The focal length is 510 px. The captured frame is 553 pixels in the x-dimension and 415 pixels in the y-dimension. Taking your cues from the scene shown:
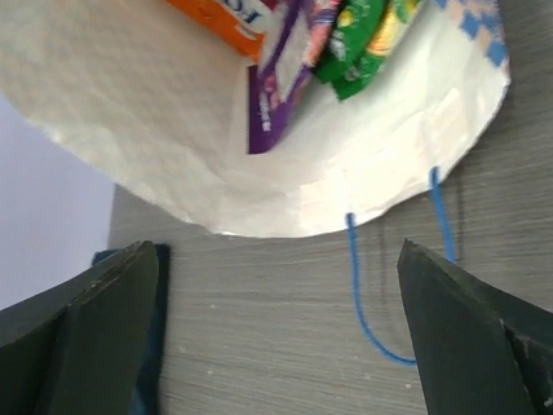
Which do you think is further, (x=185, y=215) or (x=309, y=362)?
(x=309, y=362)

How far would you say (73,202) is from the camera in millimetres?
772

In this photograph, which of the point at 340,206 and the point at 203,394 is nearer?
the point at 340,206

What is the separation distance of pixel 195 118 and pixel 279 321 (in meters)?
0.19

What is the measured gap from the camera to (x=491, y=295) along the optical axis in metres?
0.10

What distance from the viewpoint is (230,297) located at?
511 millimetres

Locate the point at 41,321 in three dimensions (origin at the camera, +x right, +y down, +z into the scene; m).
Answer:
(-0.040, 0.020, 0.088)

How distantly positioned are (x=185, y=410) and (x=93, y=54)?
36.6cm

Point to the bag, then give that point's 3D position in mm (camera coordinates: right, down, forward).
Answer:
(136, 124), at (-103, -61, 372)

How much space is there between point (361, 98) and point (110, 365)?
0.35 meters

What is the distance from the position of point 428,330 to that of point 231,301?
400 millimetres

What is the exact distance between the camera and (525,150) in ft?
1.04

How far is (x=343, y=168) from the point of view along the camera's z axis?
0.41 meters

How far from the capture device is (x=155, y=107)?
40.3 centimetres

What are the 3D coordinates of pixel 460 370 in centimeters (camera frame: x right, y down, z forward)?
(3.7, 3.3, 10.1)

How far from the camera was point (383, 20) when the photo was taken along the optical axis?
0.36 meters

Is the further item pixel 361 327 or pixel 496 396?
pixel 361 327

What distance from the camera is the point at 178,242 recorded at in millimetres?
603
